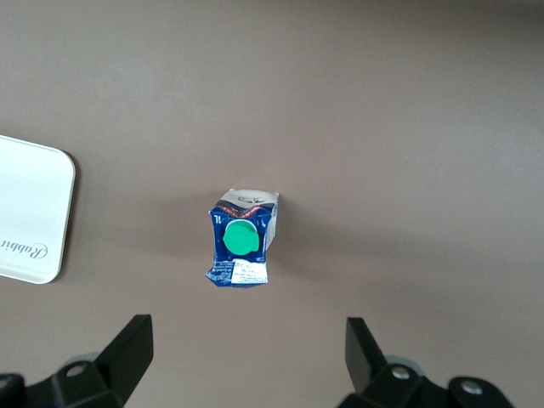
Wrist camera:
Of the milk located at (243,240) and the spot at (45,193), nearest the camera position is the milk located at (243,240).
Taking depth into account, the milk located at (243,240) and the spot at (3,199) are 45.2 cm apart.
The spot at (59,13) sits 47.4 cm from the camera.
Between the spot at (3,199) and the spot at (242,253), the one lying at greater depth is the spot at (3,199).
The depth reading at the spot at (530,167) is 48.7 cm.
